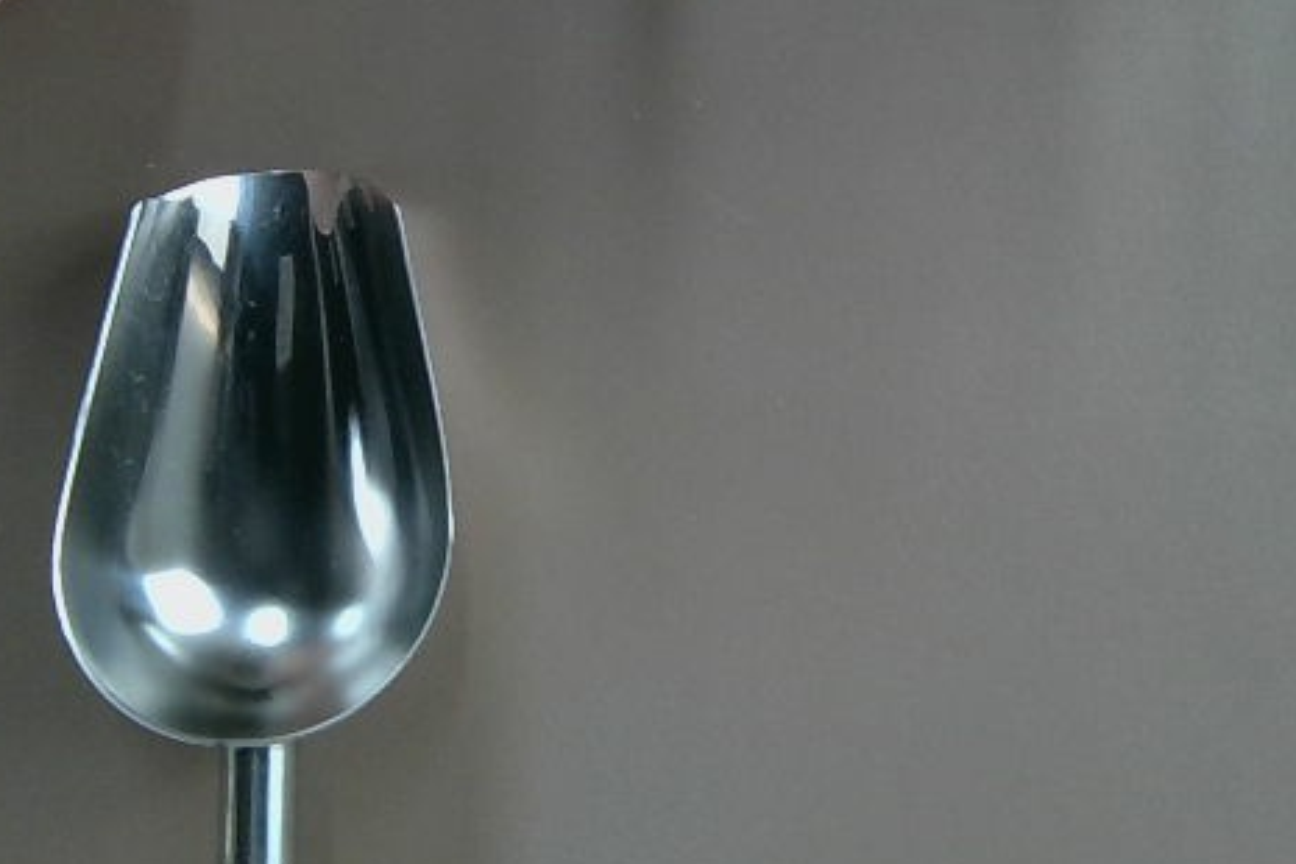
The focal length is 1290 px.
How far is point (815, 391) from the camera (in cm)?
35.9
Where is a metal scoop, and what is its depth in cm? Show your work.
Location: (257, 497)
Edges: (57, 548), (428, 625)
Apparent span = √((428 - 57)² + (625 - 548)²) = 379 px
Real span ≈ 9.5 cm
Distance = focal length · real span / apparent span = 1290 · 9.5 / 379 = 32.3 cm
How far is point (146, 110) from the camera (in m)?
0.356
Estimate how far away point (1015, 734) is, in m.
0.360
